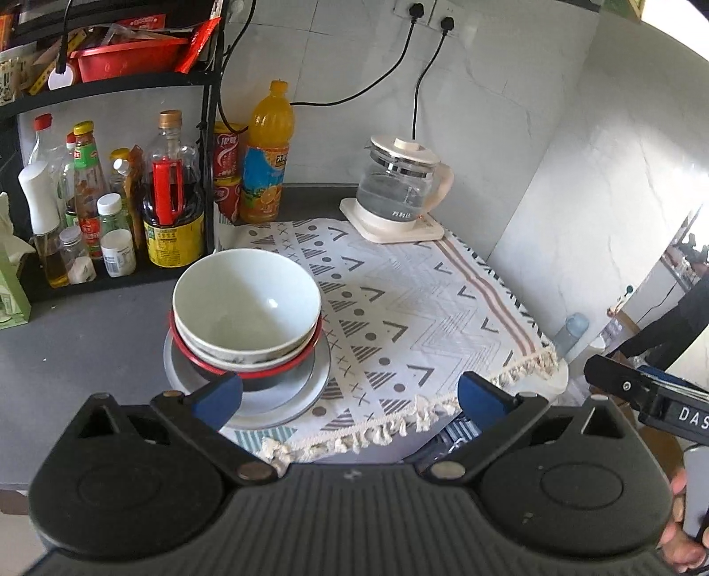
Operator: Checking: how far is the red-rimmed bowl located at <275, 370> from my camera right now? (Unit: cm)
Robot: 30.7
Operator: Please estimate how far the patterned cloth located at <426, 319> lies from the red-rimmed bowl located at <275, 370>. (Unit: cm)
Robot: 32.0
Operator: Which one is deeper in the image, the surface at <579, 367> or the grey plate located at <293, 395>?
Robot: surface at <579, 367>
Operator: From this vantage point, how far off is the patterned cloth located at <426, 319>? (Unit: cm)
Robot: 55.7
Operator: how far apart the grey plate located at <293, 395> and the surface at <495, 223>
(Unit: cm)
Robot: 108.3
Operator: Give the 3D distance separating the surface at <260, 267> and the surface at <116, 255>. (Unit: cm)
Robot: 25.5
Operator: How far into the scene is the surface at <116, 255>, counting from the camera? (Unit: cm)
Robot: 41.3
